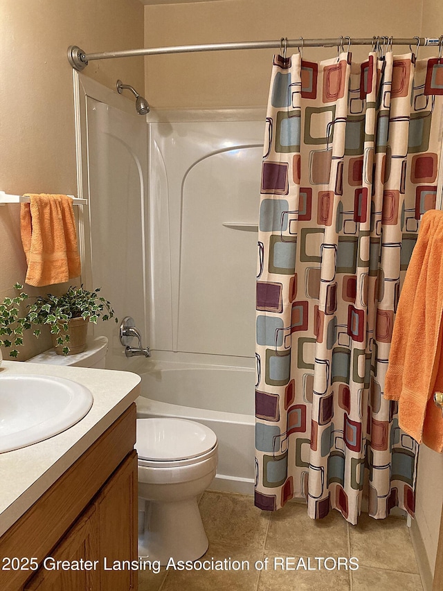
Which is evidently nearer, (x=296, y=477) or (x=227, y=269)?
(x=296, y=477)

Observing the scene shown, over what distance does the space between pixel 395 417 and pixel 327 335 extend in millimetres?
493

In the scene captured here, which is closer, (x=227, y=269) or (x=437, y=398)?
(x=437, y=398)

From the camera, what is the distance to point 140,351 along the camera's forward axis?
2881 mm

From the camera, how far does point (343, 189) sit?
205 cm

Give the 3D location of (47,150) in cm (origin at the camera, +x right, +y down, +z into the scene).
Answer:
(-70, -58, 203)

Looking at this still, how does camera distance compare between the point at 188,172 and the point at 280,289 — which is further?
the point at 188,172

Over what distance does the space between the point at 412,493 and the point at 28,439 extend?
1.74 meters

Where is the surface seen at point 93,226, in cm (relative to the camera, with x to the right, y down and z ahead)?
(-63, -34, 247)

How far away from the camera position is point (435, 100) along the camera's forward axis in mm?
1938

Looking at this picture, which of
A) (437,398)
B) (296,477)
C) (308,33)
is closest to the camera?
(437,398)

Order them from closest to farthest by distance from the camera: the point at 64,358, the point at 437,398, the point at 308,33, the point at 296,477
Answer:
the point at 437,398, the point at 64,358, the point at 296,477, the point at 308,33

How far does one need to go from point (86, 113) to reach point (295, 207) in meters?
1.06

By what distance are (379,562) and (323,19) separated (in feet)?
8.74

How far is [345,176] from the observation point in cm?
204

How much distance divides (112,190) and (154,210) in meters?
0.50

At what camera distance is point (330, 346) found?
82.8 inches

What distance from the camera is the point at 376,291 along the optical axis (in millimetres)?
2064

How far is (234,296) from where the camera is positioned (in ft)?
10.1

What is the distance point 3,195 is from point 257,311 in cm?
107

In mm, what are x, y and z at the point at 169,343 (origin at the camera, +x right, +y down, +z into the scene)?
(-333, 309, 3215)

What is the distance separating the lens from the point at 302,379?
7.26ft

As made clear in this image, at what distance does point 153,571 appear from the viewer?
1932 millimetres
